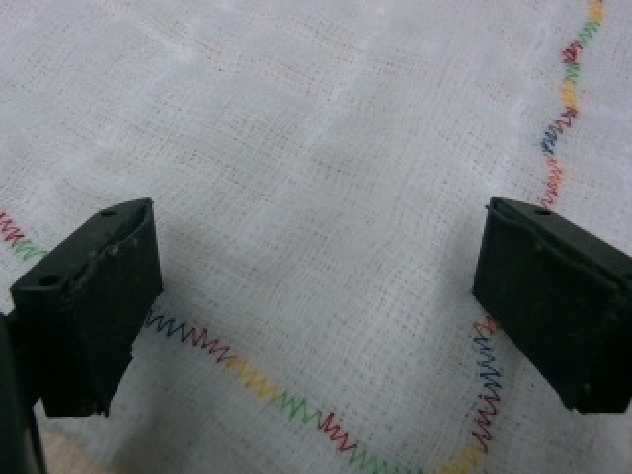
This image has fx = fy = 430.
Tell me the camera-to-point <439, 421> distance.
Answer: Approximately 9.5 cm.
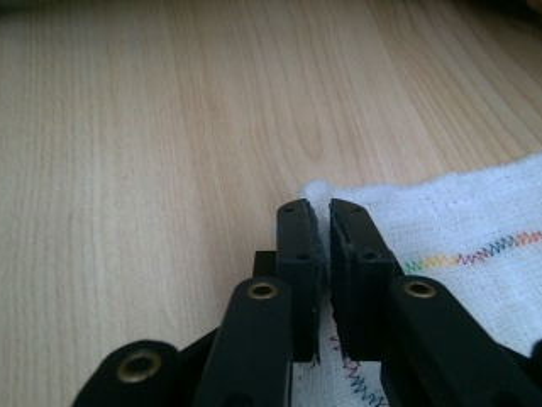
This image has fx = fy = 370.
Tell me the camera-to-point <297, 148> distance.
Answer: Approximately 13.5 cm.
